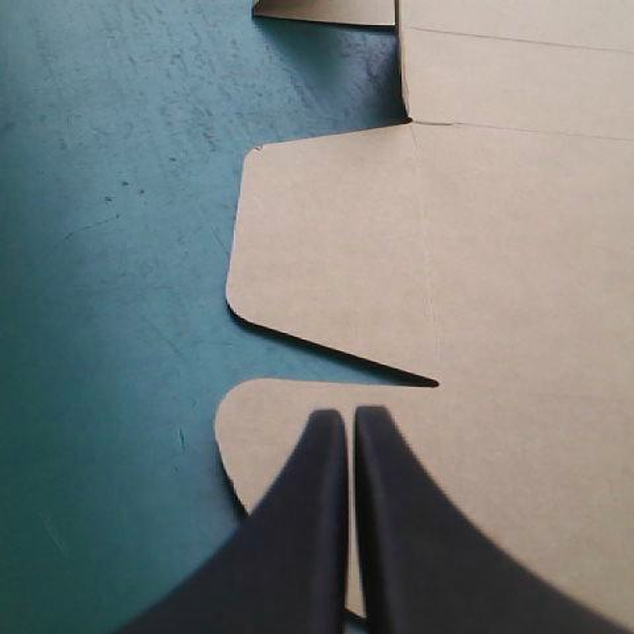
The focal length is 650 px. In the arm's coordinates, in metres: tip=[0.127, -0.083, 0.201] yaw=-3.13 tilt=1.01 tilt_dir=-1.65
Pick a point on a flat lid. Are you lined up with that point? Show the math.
Flat lid: at (560, 332)
Going straight down, the gripper lands at: (295, 610)
Error right in the picture ≈ 0.125 m
Error up in the picture ≈ 0.123 m
Picture right, in the arm's axes = (cos(yaw), sin(yaw)) = (cos(-3.13), sin(-3.13)) = (-1.000, -0.012)
Picture up, in the arm's axes = (-sin(yaw), cos(yaw)) = (0.012, -1.000)
Move = error right × picture right + error up × picture up = 0.125 × (-1.000, -0.012) + 0.123 × (0.012, -1.000) = (-0.124, -0.124) m
Target = tip + move = (0.127, -0.083) + (-0.124, -0.124) = (0.003, -0.207) m
Distance to move = √((-0.124)² + (-0.124)²) = 0.175 m
Lined up (within 0.02 m)? 0.175 ≥ 0.02, so no
